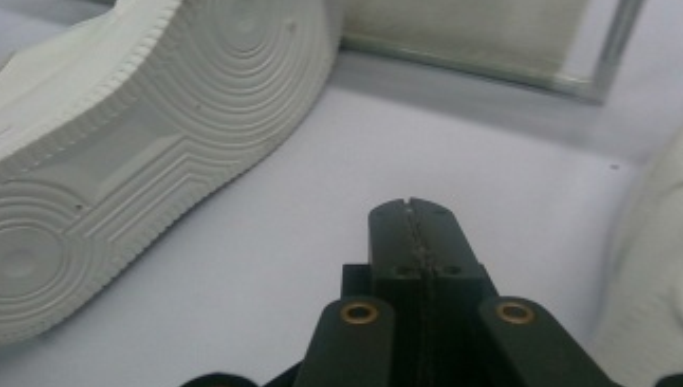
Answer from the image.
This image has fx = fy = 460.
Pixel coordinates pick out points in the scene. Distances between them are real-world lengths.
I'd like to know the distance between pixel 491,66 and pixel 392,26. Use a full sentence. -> The vector from pixel 491,66 to pixel 392,26 has a length of 9.0 centimeters.
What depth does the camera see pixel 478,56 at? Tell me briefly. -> Measured from the camera, pixel 478,56 is 30.3 centimeters away.
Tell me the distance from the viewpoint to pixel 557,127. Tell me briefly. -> The depth at pixel 557,127 is 26.1 centimeters.
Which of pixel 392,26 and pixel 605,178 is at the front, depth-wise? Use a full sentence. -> Between pixel 392,26 and pixel 605,178, the one more in the foreground is pixel 605,178.
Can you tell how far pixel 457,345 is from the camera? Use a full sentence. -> From the viewpoint of this photo, pixel 457,345 is 7.6 centimeters away.
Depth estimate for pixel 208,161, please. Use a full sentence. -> The distance between the camera and pixel 208,161 comes out to 25.3 centimeters.
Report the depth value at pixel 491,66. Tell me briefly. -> Pixel 491,66 is at a depth of 29.1 centimeters.
